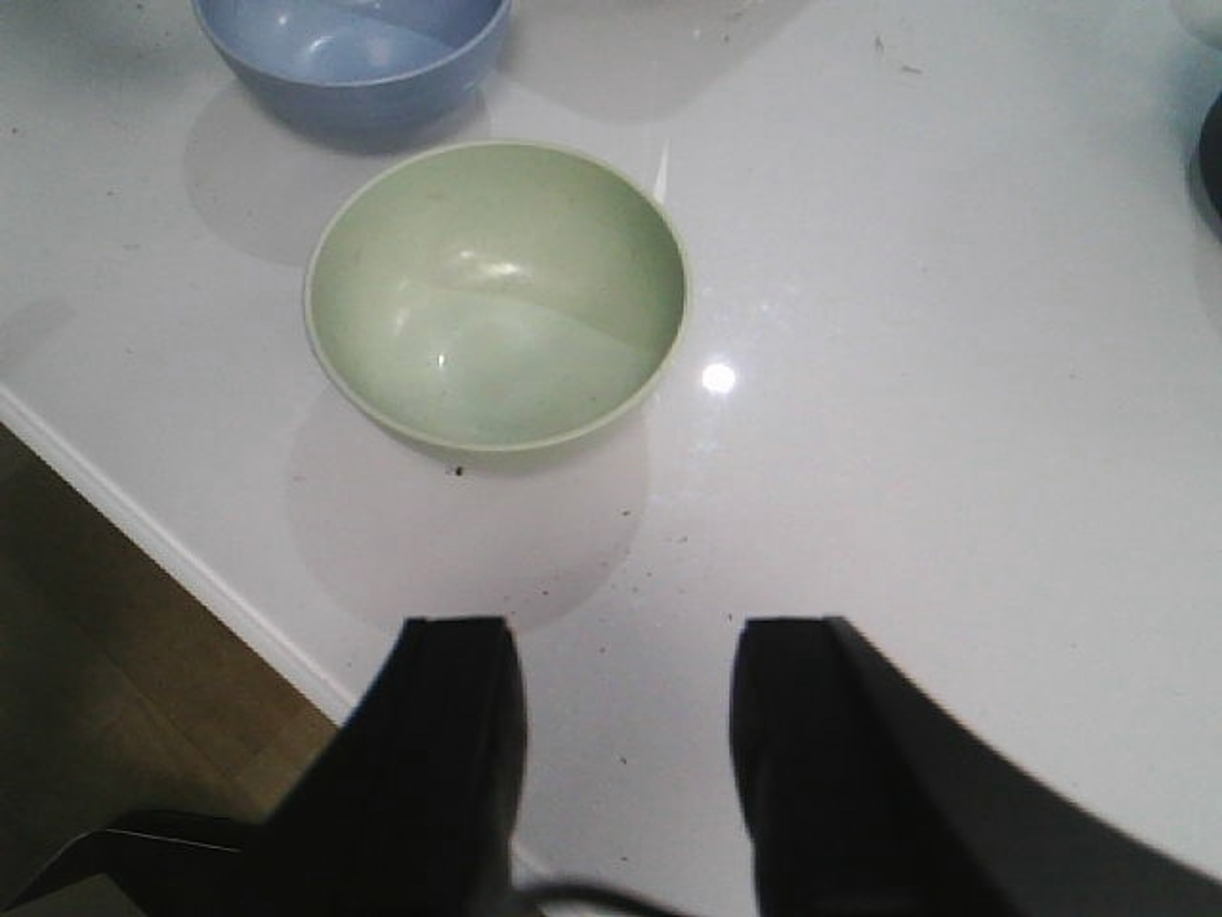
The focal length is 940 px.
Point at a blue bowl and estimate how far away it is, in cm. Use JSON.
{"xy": [329, 65], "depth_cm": 45.8}
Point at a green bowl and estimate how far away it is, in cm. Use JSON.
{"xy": [499, 285], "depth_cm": 37.9}
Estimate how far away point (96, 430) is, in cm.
35.9
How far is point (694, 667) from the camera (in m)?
0.33
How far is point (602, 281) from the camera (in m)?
0.37
